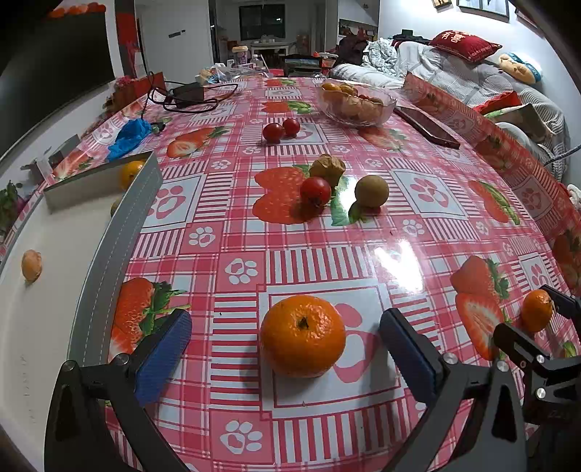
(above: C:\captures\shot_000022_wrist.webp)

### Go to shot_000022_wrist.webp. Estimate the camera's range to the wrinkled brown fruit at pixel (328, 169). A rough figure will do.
6 in

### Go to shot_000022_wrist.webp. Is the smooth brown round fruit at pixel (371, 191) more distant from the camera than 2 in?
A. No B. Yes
B

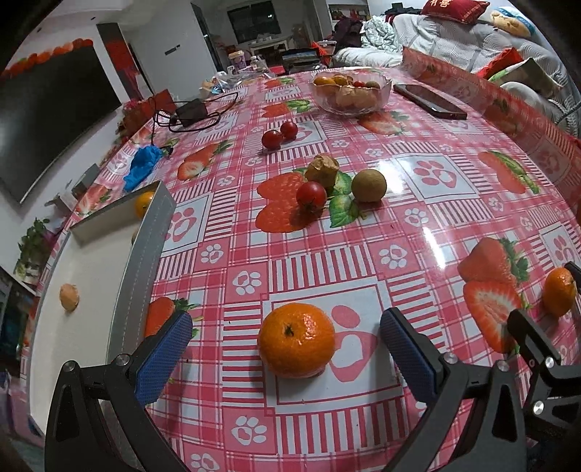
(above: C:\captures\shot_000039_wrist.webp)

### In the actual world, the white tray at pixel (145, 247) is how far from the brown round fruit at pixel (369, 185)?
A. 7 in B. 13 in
A

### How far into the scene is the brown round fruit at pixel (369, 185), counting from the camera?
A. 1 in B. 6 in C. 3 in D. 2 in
B

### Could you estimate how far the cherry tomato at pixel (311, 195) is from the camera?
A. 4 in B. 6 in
B

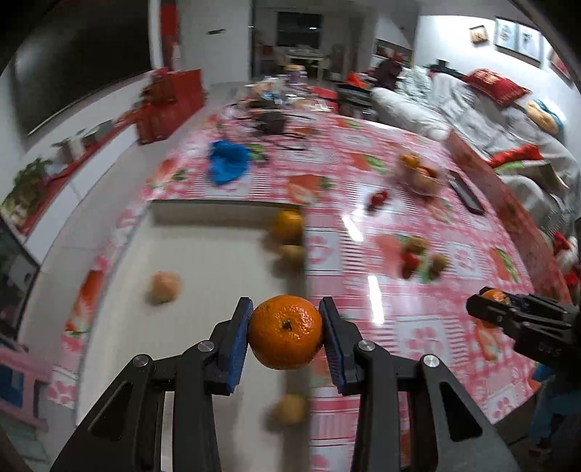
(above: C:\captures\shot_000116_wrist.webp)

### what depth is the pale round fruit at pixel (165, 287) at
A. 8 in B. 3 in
A

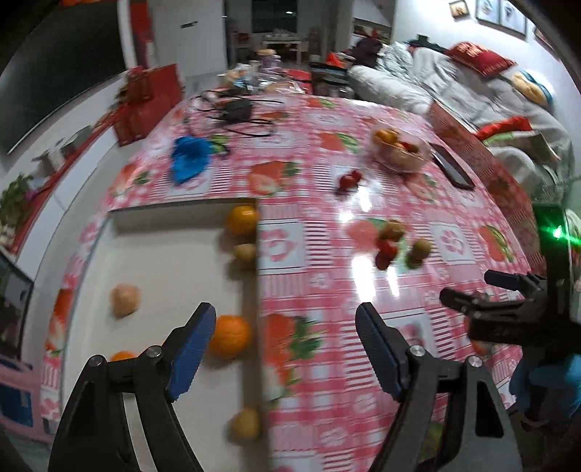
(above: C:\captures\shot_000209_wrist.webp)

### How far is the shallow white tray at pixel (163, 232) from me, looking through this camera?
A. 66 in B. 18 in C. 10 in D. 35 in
C

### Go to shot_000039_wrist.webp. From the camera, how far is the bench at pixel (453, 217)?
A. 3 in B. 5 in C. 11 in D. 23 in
B

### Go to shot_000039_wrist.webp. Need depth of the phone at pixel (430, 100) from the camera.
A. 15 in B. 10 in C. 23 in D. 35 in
B

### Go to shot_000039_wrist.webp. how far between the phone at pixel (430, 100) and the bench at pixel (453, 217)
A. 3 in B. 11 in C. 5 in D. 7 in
B

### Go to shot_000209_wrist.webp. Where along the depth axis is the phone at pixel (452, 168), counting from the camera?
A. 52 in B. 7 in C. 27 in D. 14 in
D

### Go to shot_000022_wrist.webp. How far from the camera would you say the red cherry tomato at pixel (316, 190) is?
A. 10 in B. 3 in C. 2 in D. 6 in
D

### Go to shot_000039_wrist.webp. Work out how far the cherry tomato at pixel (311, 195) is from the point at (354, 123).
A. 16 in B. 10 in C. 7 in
C

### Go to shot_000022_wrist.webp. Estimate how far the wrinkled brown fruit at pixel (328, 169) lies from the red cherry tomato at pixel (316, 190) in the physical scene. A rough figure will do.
1 in

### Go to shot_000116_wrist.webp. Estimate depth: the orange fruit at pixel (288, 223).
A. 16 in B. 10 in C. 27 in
B

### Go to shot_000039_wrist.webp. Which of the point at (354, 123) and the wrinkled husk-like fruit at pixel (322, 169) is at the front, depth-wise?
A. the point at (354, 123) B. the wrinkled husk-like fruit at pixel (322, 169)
B

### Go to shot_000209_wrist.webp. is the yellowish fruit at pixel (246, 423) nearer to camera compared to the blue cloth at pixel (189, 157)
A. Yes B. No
A

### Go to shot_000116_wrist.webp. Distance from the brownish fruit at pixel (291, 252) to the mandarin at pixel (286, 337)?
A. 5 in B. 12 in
A

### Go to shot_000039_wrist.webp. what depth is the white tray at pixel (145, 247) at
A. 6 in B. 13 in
A

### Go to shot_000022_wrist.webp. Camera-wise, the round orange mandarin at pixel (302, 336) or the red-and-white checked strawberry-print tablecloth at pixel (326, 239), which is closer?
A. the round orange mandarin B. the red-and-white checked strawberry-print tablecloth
A

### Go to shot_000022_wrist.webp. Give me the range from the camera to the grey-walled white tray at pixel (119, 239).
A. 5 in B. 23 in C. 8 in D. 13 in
A

